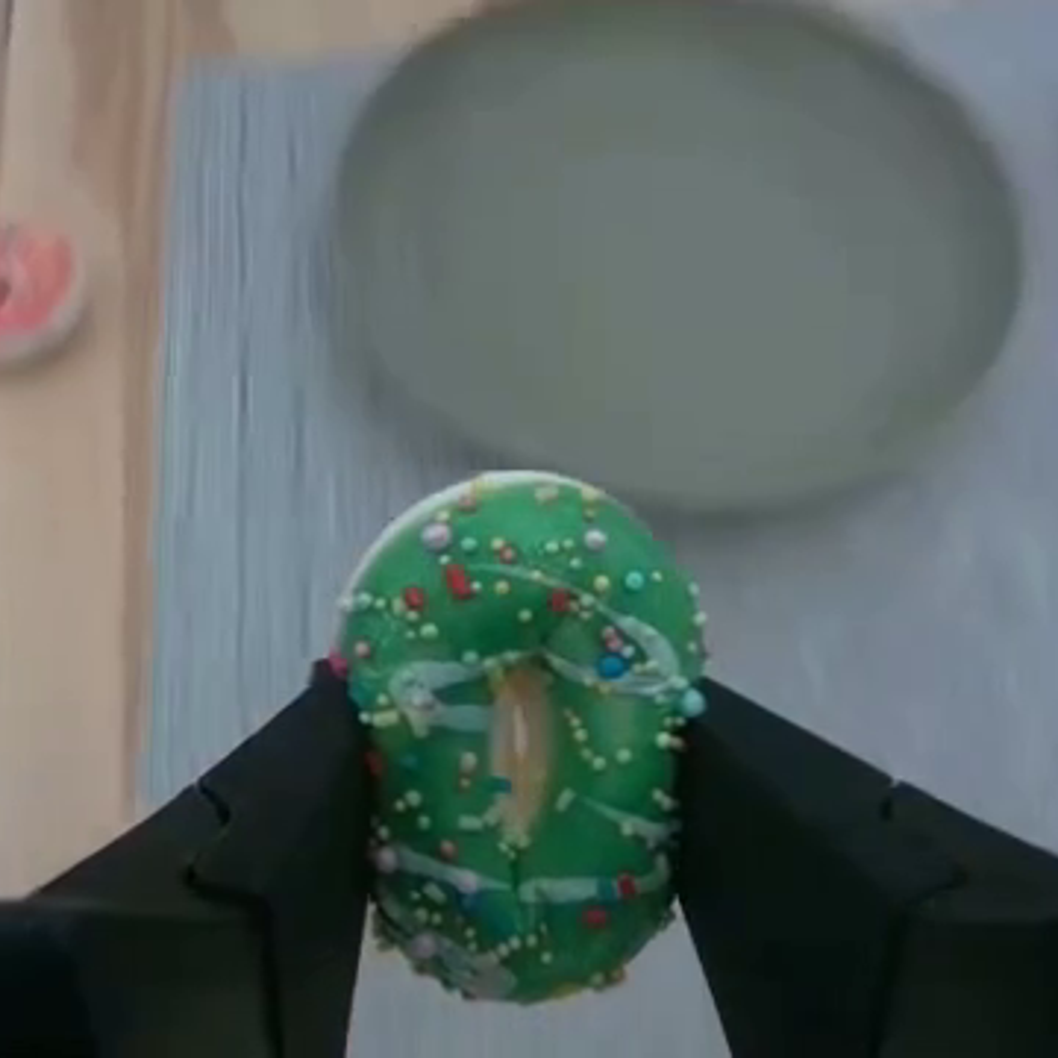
In reality, the small green donut at pixel (518, 650) is 3 centimetres wide.
The overall length of the small green donut at pixel (518, 650) works out to 5 centimetres.
Measured in 3D, the distance from the grey round plate at pixel (683, 218) to the small green donut at pixel (518, 650) is 25 centimetres.
